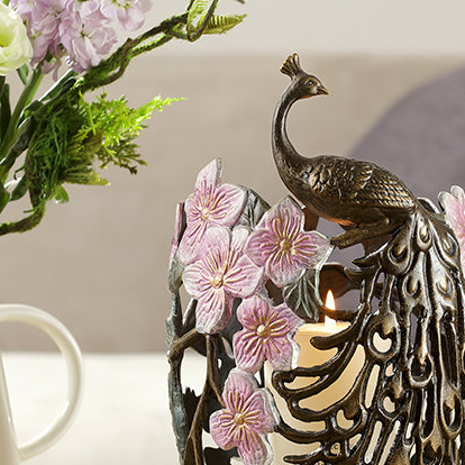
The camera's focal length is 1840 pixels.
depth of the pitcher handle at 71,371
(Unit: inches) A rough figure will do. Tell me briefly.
48 inches.

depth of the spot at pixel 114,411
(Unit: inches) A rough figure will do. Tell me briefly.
The spot at pixel 114,411 sits about 66 inches away.

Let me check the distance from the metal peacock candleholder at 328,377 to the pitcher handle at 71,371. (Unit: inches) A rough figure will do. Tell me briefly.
approx 11 inches

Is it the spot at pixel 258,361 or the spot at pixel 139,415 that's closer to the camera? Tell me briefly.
It's the spot at pixel 258,361.

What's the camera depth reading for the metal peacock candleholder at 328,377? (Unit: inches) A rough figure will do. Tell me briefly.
I'd say 40 inches.

